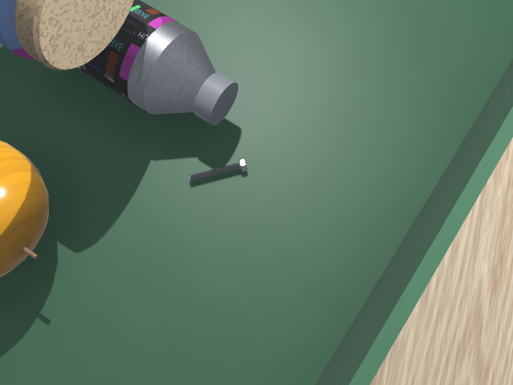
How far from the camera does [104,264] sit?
1.170 ft

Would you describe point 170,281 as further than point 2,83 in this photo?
No

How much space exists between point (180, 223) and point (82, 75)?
0.129 metres

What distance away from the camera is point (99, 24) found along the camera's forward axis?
318mm

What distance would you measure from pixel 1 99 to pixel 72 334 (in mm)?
169

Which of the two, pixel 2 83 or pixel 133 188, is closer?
pixel 133 188

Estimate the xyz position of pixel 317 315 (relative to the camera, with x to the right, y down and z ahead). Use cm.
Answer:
(3.6, 7.3, 34.4)

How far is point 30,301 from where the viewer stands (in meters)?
0.350

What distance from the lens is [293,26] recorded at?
411 mm

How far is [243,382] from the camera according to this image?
0.332 metres

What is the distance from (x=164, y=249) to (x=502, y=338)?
0.680 ft

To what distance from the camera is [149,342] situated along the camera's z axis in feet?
1.117

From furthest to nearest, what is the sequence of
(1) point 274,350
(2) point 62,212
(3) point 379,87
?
(3) point 379,87
(2) point 62,212
(1) point 274,350

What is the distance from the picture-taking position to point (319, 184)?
37.1cm

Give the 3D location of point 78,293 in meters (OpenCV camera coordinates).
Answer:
(-0.107, 0.061, 0.351)

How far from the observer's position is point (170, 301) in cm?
34.8

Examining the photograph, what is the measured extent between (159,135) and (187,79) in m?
0.054

